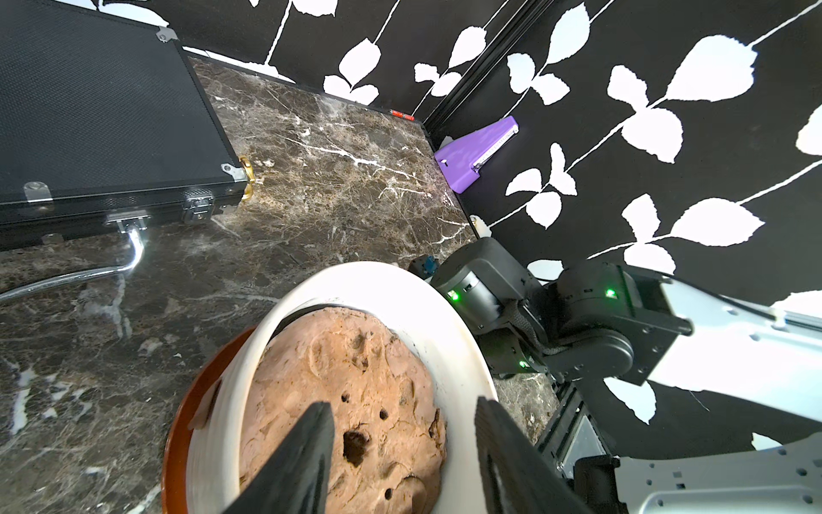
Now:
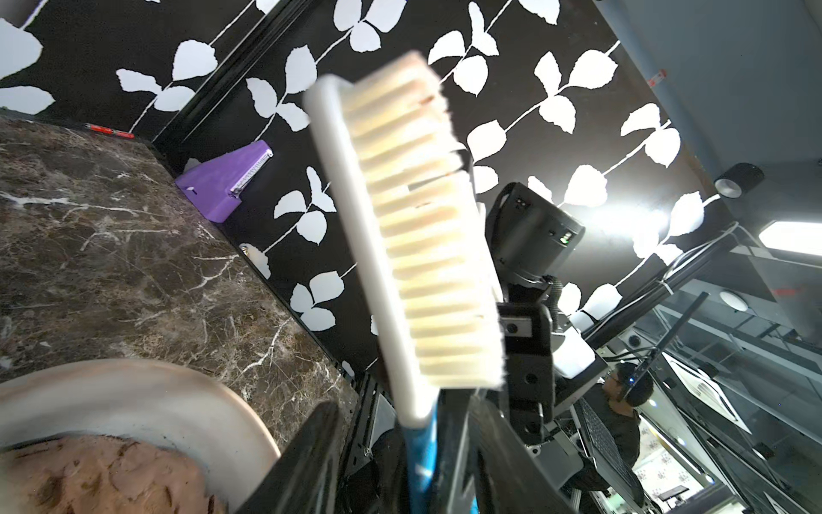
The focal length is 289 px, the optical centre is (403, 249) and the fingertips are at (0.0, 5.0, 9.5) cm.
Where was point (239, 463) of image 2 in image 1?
[462, 396]
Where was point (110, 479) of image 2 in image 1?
[385, 354]
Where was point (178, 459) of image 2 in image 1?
[420, 366]
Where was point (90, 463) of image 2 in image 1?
[377, 338]
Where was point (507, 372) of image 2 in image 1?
out of view
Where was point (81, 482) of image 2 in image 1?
[371, 347]
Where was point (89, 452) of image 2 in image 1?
[377, 330]
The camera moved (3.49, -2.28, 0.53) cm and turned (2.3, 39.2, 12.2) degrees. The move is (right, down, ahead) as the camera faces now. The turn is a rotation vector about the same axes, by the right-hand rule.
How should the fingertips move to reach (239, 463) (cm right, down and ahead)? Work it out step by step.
Match in image 1: (462, 396)
Lens distortion: small
Corrected for the turn = (462, 396) rotated by (-2.3, -39.2, -12.2) degrees = (289, 427)
Shift in x = 289 - 239 = 50 px
Pixels from centre = 289 - 403 = -114 px
Depth = (focal length * move right - pixels from centre * move ahead) / shift = (289 * 3.49 - (-114) * 0.53) / 50 = (1008.61 - (-60.42)) / 50 = 1069.03 / 50 = 21.4 cm
Right of the camera: about -12.2 cm
Down from the camera: about 14.9 cm
From the fingertips = (right, down, depth) - fingertips = (-12.2, 14.9, 21.4) - (0.0, 5.0, 9.5) = (-12.2, 9.9, 11.9) cm
Would closing now pinch that exact spot? no
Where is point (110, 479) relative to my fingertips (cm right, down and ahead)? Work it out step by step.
Match in image 1: (385, 354)
Lens distortion: small
Corrected for the turn = (385, 354) rotated by (-2.3, -39.2, -12.2) degrees = (173, 432)
Shift in x = 173 - 110 = 63 px
Pixels from centre = 173 - 403 = -230 px
Depth = (focal length * move right - pixels from centre * move ahead) / shift = (289 * 3.49 - (-230) * 0.53) / 63 = (1008.61 - (-121.9)) / 63 = 1130.51 / 63 = 17.9 cm
Right of the camera: about -18.2 cm
Down from the camera: about 13.4 cm
From the fingertips = (right, down, depth) - fingertips = (-18.2, 13.4, 17.9) - (0.0, 5.0, 9.5) = (-18.2, 8.4, 8.4) cm
Would closing now pinch that exact spot? no
